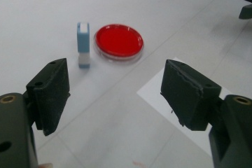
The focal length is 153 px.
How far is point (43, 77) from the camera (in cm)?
8.2
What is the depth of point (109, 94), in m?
0.196
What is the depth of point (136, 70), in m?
0.224
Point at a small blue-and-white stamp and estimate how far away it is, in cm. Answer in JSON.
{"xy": [84, 43], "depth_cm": 18.4}
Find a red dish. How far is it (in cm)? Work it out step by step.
Pixel: (118, 41)
Opposite edges: (95, 37), (142, 44)
Size in the image = √((142 - 95)² + (44 - 37)²) = 48 px
Actual size ≈ 7.4 cm
Depth = focal length · actual size / size in the image = 153 · 7.4 / 48 = 23.6 cm
